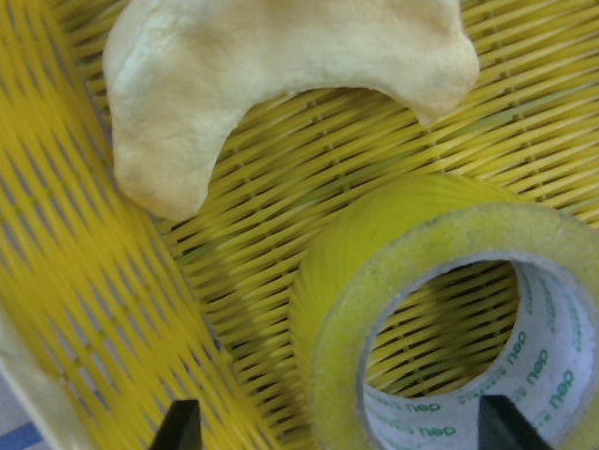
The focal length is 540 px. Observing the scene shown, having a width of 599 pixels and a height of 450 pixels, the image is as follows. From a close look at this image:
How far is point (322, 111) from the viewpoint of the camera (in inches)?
7.50

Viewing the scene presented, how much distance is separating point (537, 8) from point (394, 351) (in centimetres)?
13.8

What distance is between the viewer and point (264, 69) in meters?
0.152

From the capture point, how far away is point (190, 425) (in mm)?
135

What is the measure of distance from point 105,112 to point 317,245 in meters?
0.088

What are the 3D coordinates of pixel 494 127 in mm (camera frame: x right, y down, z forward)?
(72, -36, 200)

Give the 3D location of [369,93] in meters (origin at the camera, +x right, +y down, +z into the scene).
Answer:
(0.025, -0.047, 0.191)

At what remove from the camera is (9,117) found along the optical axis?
15.4 centimetres

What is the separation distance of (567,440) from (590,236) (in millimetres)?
73

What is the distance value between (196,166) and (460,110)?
9.8cm

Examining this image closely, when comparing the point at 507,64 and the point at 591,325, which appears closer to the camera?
the point at 591,325

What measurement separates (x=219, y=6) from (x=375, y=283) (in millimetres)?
86

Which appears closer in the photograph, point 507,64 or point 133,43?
point 133,43

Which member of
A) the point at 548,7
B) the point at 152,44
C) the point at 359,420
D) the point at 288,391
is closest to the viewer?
the point at 152,44

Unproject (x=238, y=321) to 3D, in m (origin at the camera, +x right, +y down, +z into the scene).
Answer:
(-0.024, 0.037, 0.210)

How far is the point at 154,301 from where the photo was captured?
0.613ft

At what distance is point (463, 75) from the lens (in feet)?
0.539

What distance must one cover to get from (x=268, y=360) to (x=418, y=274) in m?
0.086

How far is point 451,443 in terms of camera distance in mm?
194

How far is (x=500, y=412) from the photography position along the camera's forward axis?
13.7 centimetres

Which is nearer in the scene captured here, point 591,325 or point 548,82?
point 591,325

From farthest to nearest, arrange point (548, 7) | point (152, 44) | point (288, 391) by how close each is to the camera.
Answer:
point (288, 391) → point (548, 7) → point (152, 44)

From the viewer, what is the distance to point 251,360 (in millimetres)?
215
